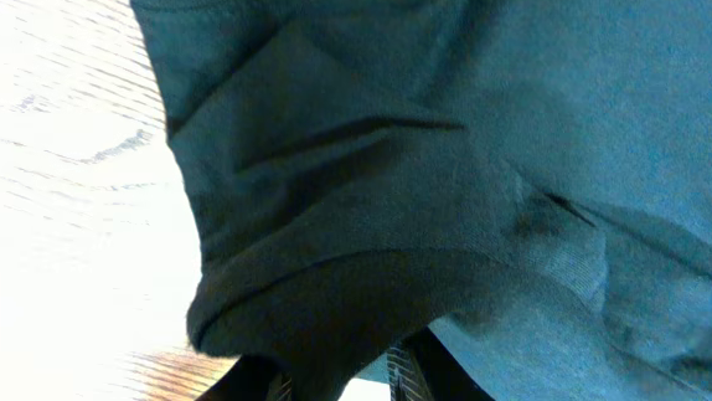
Query: Forward distance along the approach axis, fingertips to the dark fabric at (457, 119)? (Unit: cm)
Result: 5.7
Query: For alignment with the dark fabric at (457, 119), how should the TCP move sideways and vertically in the tool frame? (Unit: cm)
Result: 3.5 to the right, 3.1 up
